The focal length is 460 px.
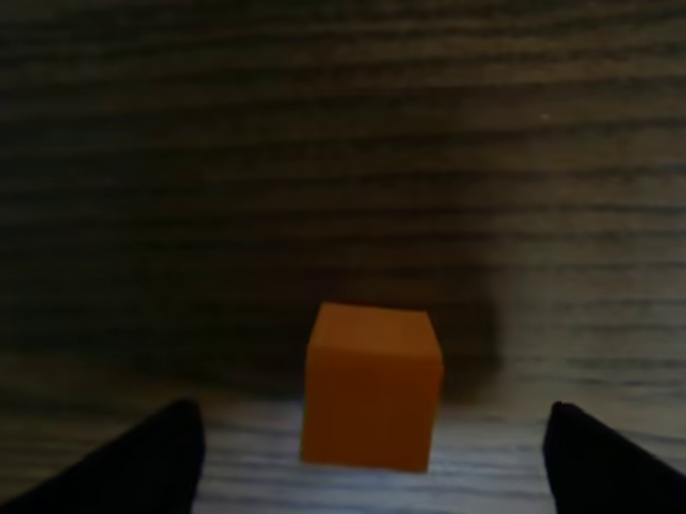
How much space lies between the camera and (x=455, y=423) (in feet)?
0.388

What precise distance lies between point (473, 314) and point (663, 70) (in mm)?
68

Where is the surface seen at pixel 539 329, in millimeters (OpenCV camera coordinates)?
(49, 18, 113)

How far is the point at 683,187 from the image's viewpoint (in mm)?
104

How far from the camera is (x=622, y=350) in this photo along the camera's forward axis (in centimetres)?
11.3

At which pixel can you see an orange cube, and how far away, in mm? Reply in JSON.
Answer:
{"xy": [372, 386], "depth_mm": 86}

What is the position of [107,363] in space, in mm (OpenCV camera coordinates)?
(-58, 27, 118)

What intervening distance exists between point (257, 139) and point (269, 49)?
1.9 cm

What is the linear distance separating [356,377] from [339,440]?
1.3 cm

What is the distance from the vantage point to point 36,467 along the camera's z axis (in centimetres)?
12.6

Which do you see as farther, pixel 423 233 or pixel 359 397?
pixel 423 233

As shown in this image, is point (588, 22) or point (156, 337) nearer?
point (588, 22)

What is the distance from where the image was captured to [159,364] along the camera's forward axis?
11.7 cm

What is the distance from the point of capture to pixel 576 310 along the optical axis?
112mm

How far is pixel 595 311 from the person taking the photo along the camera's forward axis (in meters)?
0.111

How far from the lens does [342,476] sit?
122 millimetres
